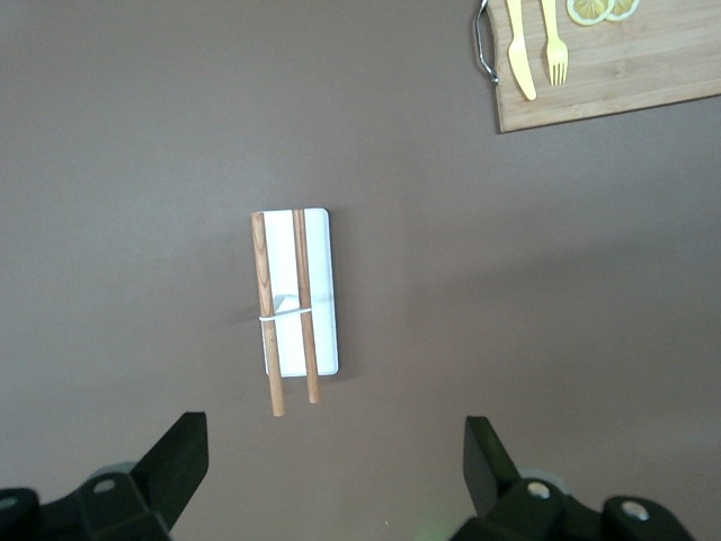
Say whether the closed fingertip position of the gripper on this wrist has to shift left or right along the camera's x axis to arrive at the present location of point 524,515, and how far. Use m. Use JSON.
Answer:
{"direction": "right", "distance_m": 0.046}

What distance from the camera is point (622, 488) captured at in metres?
0.674

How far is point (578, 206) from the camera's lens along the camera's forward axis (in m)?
0.608

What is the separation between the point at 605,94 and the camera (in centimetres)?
57.7

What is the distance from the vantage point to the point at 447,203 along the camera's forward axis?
1.991 ft

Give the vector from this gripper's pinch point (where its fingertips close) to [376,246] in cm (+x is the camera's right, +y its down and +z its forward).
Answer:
(2.8, -10.3, 45.1)

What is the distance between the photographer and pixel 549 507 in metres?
0.098

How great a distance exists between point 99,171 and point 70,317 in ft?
0.704

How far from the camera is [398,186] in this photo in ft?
1.978

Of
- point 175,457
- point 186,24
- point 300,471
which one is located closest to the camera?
point 175,457

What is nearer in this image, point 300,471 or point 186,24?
point 186,24

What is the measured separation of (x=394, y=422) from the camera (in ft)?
2.150

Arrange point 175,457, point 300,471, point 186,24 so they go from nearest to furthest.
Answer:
1. point 175,457
2. point 186,24
3. point 300,471

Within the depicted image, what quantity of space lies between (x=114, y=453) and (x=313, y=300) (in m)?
0.392

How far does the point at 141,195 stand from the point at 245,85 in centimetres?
20.8

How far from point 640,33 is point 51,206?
2.712 feet

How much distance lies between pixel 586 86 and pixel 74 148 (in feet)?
2.279

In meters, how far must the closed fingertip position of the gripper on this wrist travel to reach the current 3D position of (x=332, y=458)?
0.545

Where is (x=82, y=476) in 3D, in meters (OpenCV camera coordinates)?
(-0.432, 0.309, 0.665)

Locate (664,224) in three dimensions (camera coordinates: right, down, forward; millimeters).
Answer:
(425, -72, 613)

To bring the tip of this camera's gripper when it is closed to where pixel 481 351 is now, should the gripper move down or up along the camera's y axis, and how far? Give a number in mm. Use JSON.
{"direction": "down", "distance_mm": 49}

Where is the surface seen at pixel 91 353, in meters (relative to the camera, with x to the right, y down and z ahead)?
(-0.400, 0.114, 0.636)

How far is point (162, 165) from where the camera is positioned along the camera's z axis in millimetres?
596

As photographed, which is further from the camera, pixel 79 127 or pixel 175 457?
pixel 79 127

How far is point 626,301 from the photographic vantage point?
2.065 feet

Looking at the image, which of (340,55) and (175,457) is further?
(340,55)

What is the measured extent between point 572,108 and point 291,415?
23.05 inches
